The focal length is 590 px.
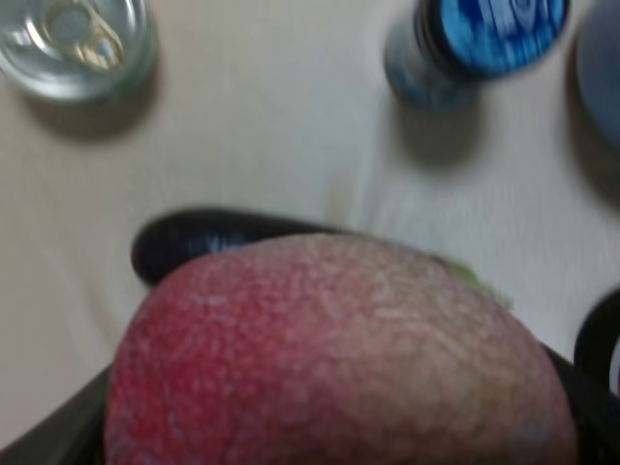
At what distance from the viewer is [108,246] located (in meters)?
0.275

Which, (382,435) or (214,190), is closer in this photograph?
(382,435)

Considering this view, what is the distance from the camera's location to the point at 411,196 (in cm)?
28.0

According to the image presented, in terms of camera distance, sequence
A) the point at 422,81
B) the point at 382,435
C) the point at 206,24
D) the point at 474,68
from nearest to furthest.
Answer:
the point at 382,435 → the point at 474,68 → the point at 422,81 → the point at 206,24

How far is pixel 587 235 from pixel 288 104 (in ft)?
0.512

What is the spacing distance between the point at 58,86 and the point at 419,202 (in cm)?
16.4

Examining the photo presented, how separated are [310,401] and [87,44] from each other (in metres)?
0.210

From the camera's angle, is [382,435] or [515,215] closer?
[382,435]

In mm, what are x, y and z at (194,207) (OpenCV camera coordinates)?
(-55, -12, 276)

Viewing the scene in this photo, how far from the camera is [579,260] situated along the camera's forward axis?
0.939 feet

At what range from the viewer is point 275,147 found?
10.85 inches

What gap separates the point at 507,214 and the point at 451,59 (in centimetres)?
10.7

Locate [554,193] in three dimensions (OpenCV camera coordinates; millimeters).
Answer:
(115, -19, 283)

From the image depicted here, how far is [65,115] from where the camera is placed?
10.63 inches

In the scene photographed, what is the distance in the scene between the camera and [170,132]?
10.74 inches

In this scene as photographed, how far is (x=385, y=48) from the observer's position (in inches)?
10.83

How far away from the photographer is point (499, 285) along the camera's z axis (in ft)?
0.939

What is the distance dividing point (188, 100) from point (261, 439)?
22.5cm

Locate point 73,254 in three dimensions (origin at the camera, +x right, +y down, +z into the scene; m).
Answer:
(-0.111, 0.010, 0.275)

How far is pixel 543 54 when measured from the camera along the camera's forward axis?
0.198 metres

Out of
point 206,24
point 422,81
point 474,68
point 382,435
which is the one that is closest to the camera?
point 382,435

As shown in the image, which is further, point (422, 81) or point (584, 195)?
point (584, 195)

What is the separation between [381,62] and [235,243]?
110 millimetres
